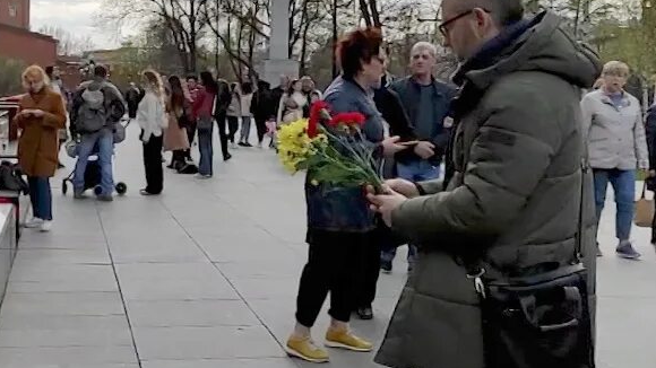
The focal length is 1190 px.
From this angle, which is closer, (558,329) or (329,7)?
(558,329)

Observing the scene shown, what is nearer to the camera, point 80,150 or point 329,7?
point 80,150

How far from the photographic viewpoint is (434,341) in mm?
3269

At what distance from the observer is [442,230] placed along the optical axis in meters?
3.25

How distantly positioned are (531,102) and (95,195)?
13.7m

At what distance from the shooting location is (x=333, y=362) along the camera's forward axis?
22.3 ft

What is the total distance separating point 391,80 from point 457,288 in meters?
6.60

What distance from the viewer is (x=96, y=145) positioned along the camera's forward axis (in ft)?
52.6

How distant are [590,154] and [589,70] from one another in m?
7.99

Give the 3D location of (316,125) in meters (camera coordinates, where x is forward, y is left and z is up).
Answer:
(5.67, 0.06, 0.28)

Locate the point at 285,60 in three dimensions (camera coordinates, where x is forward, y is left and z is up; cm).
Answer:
(4115, 148, 428)

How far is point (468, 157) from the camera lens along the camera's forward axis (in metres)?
3.32

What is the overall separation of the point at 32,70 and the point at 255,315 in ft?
16.0

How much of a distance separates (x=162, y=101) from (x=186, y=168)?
4134 mm

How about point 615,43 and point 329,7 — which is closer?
point 615,43

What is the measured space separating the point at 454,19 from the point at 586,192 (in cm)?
62

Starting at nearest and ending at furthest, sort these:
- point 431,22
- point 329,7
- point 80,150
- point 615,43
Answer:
point 80,150 < point 431,22 < point 615,43 < point 329,7

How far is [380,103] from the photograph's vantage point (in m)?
8.34

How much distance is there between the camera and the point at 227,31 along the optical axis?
261ft

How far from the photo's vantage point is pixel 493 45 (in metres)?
3.28

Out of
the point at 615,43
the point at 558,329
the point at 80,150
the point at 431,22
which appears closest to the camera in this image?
the point at 558,329

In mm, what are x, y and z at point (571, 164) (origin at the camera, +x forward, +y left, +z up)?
(3330, -667, 55)

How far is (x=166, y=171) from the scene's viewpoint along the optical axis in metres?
21.9
